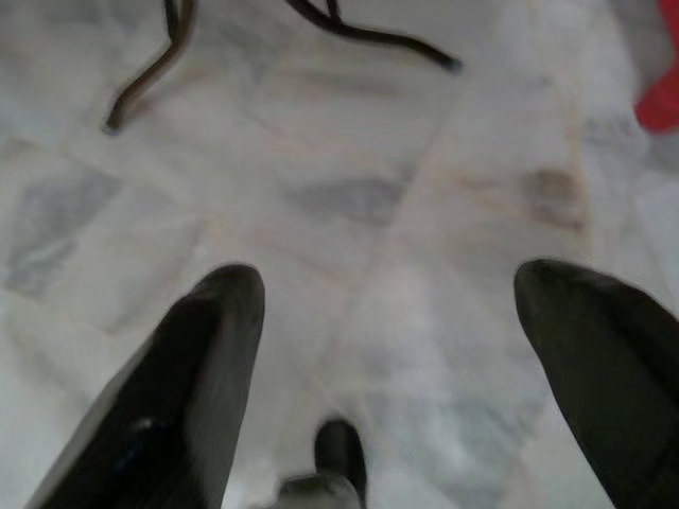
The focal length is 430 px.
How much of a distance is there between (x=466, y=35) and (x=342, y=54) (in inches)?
9.25

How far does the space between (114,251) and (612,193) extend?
2.796 ft

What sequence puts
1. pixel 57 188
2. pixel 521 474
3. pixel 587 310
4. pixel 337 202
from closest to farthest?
pixel 587 310 < pixel 521 474 < pixel 337 202 < pixel 57 188

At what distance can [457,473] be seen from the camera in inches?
23.36

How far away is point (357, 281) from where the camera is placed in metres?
0.67

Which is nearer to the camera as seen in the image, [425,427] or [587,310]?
[587,310]

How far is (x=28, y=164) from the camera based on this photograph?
2.706 feet

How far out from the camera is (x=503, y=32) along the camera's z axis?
2.610ft

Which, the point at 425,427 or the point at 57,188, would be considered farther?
the point at 57,188

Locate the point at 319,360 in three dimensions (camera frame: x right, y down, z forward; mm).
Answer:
(-33, 165, 644)

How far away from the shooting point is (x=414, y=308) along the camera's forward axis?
654mm

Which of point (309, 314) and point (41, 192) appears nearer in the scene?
point (309, 314)

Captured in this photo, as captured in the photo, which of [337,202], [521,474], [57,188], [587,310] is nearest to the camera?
[587,310]

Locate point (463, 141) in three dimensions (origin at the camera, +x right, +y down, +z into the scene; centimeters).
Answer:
(21.1, -18.9, 74.5)

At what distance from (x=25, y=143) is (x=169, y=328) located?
99.2 centimetres

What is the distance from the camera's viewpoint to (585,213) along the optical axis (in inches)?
26.91

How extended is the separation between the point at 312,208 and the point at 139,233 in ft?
1.05

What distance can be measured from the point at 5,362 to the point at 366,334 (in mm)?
603

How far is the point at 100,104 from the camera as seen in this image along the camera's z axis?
83.4 centimetres

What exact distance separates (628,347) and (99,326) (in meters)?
0.79

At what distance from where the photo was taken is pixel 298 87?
807mm

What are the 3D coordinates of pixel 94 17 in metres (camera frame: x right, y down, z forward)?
(-0.505, -0.476, 0.870)

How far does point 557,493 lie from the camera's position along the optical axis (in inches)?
22.80
